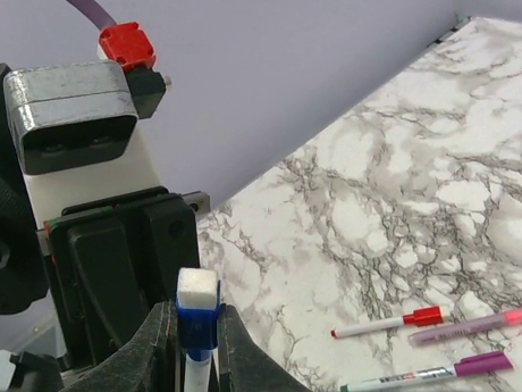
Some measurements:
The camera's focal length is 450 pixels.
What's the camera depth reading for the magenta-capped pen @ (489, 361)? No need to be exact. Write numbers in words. Thirty-six centimetres.
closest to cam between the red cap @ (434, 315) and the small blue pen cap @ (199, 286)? The small blue pen cap.
